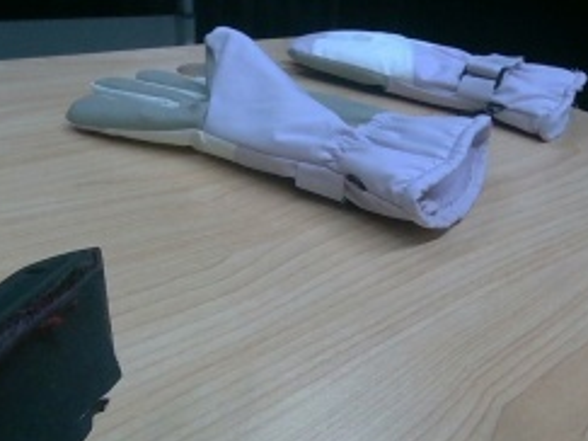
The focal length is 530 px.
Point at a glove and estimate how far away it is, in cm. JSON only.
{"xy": [506, 88], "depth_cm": 39.2}
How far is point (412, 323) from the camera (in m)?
0.204
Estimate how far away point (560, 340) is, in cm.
20.4
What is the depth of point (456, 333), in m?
0.202
